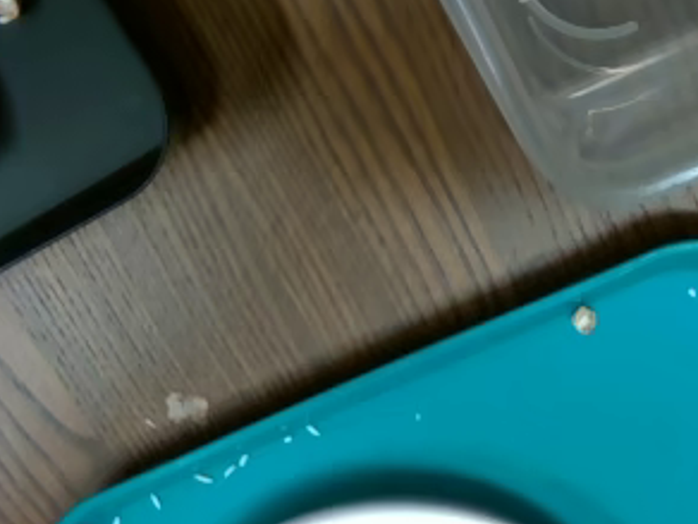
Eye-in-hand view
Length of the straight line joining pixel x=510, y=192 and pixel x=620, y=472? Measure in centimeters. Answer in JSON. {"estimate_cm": 11.3}
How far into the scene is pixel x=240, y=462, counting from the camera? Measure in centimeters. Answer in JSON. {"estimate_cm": 29.2}
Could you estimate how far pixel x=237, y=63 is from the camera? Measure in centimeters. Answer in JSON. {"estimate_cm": 25.5}
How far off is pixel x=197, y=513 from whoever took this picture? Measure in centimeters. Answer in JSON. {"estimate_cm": 30.0}
